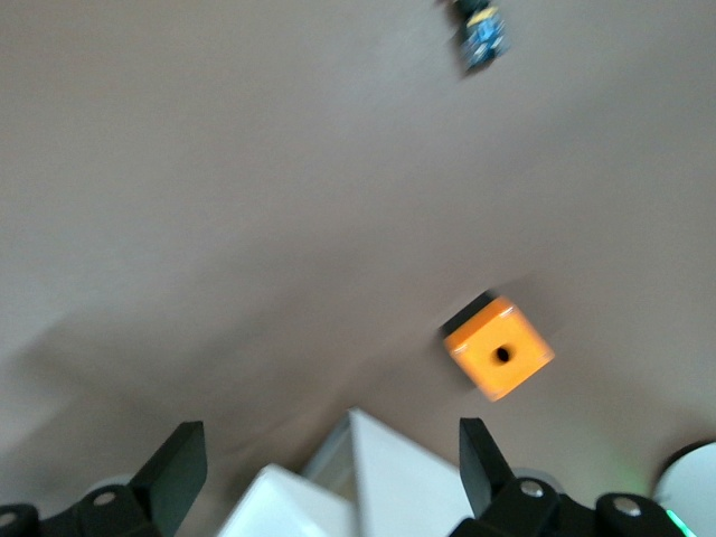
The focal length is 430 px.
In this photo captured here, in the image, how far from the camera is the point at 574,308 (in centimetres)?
49.9

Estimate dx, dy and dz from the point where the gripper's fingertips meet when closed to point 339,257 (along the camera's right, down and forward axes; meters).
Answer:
(-0.012, -0.073, 0.306)

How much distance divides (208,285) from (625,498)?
0.435 meters

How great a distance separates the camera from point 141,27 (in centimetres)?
40.5

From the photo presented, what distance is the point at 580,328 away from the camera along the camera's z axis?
0.506m

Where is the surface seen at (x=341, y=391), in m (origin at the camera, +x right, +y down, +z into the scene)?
(-0.022, 0.141, 0.507)

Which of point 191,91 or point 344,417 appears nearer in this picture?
point 191,91

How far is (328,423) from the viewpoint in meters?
0.515

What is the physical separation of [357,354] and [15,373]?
0.380 metres

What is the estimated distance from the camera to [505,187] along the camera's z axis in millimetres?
461

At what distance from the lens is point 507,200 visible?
1.524 ft

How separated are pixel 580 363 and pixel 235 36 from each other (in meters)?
0.521

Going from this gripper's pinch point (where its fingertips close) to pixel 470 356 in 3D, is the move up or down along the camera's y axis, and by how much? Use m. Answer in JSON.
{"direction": "down", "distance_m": 0.028}

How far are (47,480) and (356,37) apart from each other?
1.991ft

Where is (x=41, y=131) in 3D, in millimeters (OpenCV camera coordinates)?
(-313, -137, 422)

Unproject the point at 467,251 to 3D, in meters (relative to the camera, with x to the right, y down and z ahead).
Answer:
(0.117, -0.021, 0.476)

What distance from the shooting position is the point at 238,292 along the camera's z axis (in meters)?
0.472

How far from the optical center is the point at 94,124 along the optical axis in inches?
16.65

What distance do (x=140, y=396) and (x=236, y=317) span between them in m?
0.148

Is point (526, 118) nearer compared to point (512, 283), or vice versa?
point (526, 118)

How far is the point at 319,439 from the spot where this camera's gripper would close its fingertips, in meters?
0.385

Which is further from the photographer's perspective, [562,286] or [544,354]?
[562,286]

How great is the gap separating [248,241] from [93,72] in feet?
0.710

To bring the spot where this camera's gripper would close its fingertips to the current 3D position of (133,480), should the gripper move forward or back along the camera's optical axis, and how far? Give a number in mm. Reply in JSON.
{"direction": "back", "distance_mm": 49}

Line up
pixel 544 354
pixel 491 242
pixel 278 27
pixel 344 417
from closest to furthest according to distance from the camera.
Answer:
pixel 278 27 < pixel 544 354 < pixel 491 242 < pixel 344 417

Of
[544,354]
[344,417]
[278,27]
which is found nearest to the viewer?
[278,27]

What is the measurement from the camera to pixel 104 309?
1.528 feet
